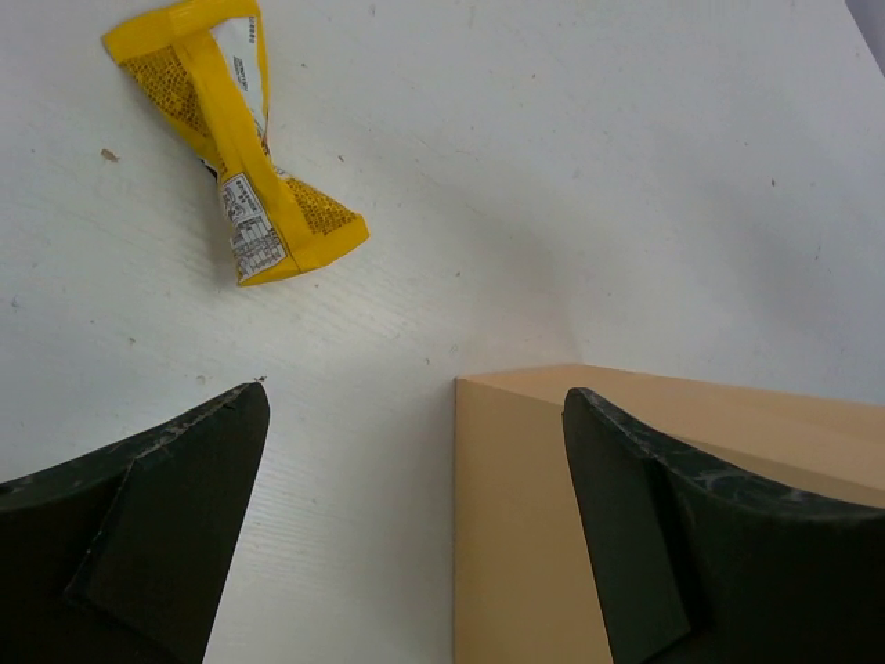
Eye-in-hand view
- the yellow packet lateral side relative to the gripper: left
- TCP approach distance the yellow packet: 14.5 cm
